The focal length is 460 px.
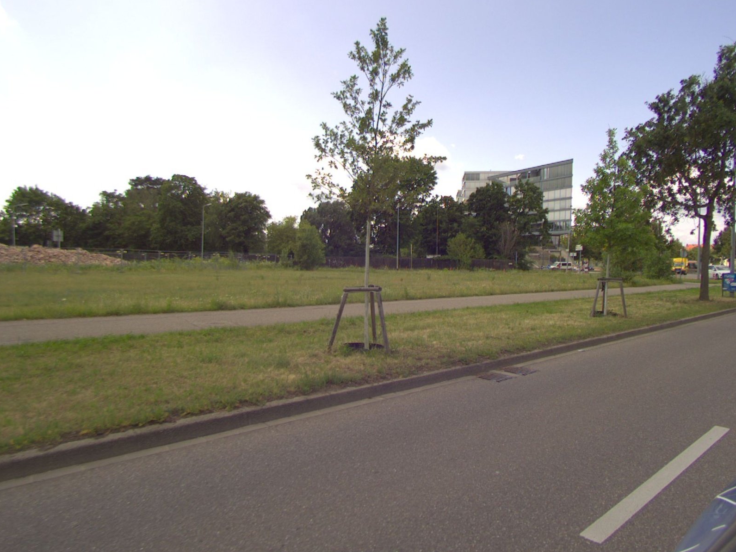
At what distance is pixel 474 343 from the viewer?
8.12m

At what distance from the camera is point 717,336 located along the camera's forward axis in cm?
1065

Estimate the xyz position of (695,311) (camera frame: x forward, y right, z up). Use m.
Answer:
(15.12, 10.66, -1.10)

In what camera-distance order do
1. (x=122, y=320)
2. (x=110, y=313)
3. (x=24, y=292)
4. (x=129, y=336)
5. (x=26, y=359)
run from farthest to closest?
(x=24, y=292) > (x=110, y=313) > (x=122, y=320) > (x=129, y=336) > (x=26, y=359)

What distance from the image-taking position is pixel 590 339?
9383 mm

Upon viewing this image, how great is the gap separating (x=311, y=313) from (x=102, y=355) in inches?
237

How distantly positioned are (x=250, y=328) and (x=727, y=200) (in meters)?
23.5

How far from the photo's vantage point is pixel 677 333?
11.0m

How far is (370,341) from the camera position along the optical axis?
7937mm

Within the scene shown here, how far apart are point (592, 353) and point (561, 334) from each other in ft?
3.10

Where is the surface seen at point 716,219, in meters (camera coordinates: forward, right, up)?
(19.94, 15.00, 2.34)

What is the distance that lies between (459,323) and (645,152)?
13.9 metres

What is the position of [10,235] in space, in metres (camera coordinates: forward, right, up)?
(78.67, -61.91, 6.68)

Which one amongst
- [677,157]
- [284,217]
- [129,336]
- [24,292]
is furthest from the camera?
[284,217]

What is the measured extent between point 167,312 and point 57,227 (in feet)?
270

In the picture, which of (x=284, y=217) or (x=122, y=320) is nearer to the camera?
(x=122, y=320)

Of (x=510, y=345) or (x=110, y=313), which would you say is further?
(x=110, y=313)

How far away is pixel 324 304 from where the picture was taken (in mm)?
14778

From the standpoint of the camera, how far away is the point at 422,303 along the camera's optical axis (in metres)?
16.0

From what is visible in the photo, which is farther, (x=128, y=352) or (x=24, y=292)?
(x=24, y=292)

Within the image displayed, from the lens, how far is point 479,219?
80083mm

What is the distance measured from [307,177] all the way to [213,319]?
4.95m

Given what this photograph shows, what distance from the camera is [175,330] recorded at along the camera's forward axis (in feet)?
29.8
